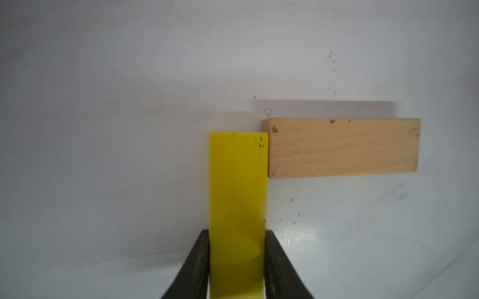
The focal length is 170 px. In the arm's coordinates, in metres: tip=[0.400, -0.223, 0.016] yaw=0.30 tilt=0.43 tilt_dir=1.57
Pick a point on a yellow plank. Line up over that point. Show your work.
Yellow plank: pixel (237, 181)
Going straight down, the gripper lands at: (237, 240)
Offset right in the image ~ -0.002 m
Offset up in the image ~ 0.036 m
Image right, in the arm's axes = (cos(yaw), sin(yaw)) = (cos(0.30), sin(0.30)) = (0.955, 0.296)
Image up, in the arm's axes = (-sin(yaw), cos(yaw)) = (-0.296, 0.955)
Move = offset right * image right + offset up * image up = -0.002 * (0.955, 0.296) + 0.036 * (-0.296, 0.955) = (-0.013, 0.034) m
Goal = tip + move = (0.400, -0.223) + (-0.013, 0.034) = (0.387, -0.189) m
Distance to move = sqrt((-0.013)**2 + 0.034**2) = 0.036 m
Lined up to begin with (within 0.02 m)? 0.036 >= 0.02, so no
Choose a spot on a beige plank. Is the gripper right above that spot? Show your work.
Beige plank: pixel (342, 148)
Going straight down, the gripper lands at: (237, 240)
Offset right in the image ~ 0.054 m
Offset up in the image ~ 0.049 m
Image right, in the arm's axes = (cos(yaw), sin(yaw)) = (cos(0.30), sin(0.30)) = (0.955, 0.296)
Image up, in the arm's axes = (-sin(yaw), cos(yaw)) = (-0.296, 0.955)
Move = offset right * image right + offset up * image up = 0.054 * (0.955, 0.296) + 0.049 * (-0.296, 0.955) = (0.037, 0.063) m
Goal = tip + move = (0.400, -0.223) + (0.037, 0.063) = (0.437, -0.160) m
Distance to move = sqrt(0.037**2 + 0.063**2) = 0.073 m
Lined up (within 0.02 m)? 0.073 >= 0.02, so no
